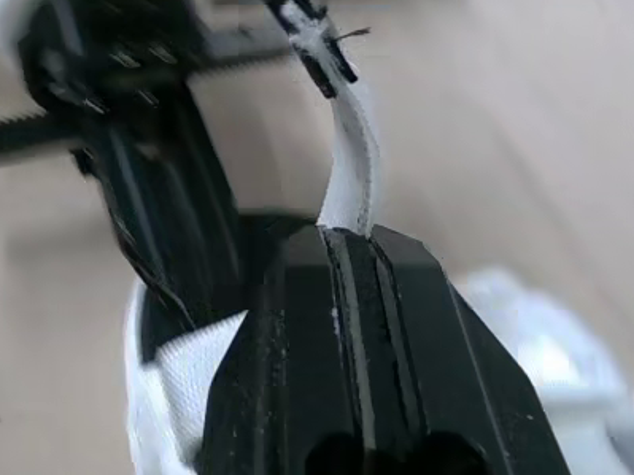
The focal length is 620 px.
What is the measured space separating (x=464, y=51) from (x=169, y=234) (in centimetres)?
23.5

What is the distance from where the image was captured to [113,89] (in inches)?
6.03

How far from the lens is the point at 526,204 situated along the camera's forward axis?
26.5 cm

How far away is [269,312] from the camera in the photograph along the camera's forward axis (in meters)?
0.069

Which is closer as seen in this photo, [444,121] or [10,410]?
[10,410]

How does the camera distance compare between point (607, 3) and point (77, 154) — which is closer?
point (77, 154)

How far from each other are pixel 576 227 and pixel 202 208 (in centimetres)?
17.2

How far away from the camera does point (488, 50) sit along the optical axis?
33.7 cm

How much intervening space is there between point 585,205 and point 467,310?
0.733ft

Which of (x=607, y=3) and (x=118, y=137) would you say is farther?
(x=607, y=3)

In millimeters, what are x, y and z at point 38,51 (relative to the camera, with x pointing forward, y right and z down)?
(161, -75, -50)

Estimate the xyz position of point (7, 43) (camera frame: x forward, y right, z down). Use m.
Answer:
(0.167, -0.088, -0.055)

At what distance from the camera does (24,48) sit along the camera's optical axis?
0.164 meters

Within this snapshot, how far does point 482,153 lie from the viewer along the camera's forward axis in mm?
279

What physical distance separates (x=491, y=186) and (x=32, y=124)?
183 millimetres

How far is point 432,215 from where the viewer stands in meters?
0.250

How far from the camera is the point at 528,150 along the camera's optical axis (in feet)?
0.945
